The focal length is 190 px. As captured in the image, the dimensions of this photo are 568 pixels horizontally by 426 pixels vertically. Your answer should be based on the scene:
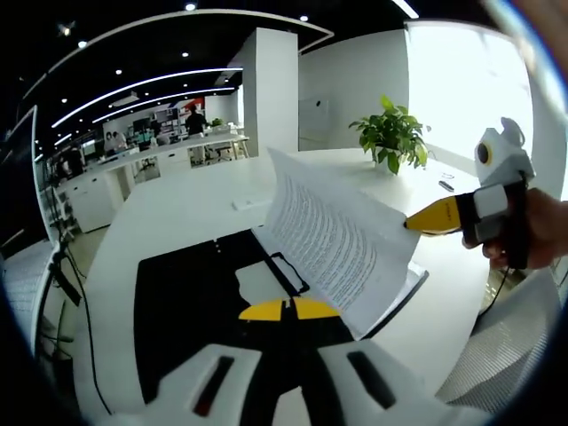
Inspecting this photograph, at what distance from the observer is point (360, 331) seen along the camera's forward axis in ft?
0.627

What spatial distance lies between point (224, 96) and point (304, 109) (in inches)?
172.74

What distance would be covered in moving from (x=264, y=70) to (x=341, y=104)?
1.369 metres

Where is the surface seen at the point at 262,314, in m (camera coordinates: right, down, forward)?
(-0.013, 0.052, 0.086)

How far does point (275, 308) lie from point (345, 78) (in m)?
3.379

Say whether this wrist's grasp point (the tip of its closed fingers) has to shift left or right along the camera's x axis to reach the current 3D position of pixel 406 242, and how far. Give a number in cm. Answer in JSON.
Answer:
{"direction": "right", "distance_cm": 10.0}

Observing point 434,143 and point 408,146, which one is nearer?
point 408,146

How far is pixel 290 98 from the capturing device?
2.613 m

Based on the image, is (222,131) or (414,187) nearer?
(414,187)

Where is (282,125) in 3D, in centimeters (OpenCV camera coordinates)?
(-6.4, -140.8, 278.8)

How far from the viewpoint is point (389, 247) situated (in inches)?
6.11

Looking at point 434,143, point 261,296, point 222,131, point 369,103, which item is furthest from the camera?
point 222,131

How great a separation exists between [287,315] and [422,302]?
0.891 feet

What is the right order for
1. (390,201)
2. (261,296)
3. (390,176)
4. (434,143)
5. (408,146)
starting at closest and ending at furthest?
(261,296) < (390,201) < (408,146) < (390,176) < (434,143)

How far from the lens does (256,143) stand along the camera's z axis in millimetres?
2739

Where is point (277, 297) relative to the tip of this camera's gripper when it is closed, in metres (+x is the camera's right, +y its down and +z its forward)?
(-0.017, 0.064, 0.137)

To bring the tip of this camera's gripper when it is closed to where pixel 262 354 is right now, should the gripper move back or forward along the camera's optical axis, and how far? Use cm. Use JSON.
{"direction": "back", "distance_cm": 6.2}

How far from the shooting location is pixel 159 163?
1.808 meters

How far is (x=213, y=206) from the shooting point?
0.519m

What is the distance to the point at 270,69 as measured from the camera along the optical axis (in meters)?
2.212

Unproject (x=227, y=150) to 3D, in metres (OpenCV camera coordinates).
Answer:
(-1.341, -1.423, 3.947)

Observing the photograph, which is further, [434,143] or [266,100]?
[266,100]

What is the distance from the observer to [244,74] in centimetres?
245.7

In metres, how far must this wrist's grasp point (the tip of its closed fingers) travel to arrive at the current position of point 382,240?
0.104

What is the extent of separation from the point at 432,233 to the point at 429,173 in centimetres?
113.4

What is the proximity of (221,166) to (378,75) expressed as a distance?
2613 millimetres

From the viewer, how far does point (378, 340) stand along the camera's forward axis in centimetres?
18.1
